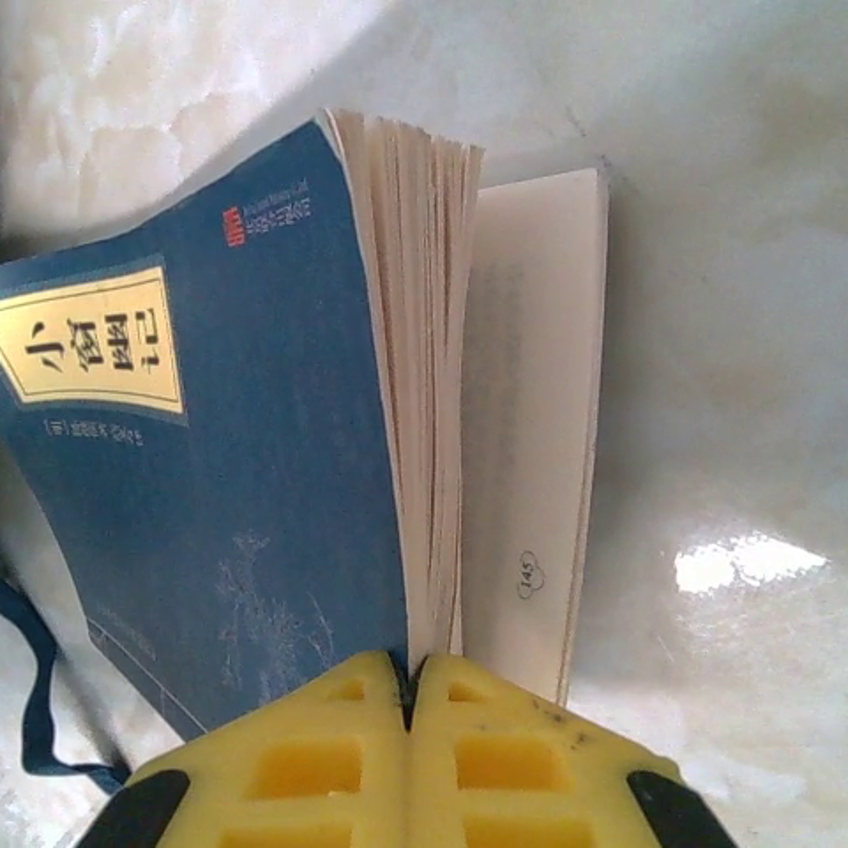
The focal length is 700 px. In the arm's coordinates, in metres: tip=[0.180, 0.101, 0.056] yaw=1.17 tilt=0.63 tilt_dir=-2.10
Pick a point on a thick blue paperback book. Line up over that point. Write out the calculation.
Thick blue paperback book: pixel (172, 371)
Spot straight below the gripper: (539, 566)
Error right in the picture ≈ -0.073 m
Error up in the picture ≈ 0.027 m
Picture right, in the arm's axes = (cos(yaw), sin(yaw)) = (cos(1.17), sin(1.17)) = (0.390, 0.921)
Picture up, in the arm's axes = (-sin(yaw), cos(yaw)) = (-0.921, 0.390)
Move = error right × picture right + error up × picture up = -0.073 × (0.390, 0.921) + 0.027 × (-0.921, 0.390) = (-0.053, -0.057) m
Goal = tip + move = (0.180, 0.101) + (-0.053, -0.057) = (0.127, 0.044) m
Length of the move = √((-0.053)² + (-0.057)²) = 0.078 m
Lined up already (within 0.02 m)? 0.078 ≥ 0.02, so no
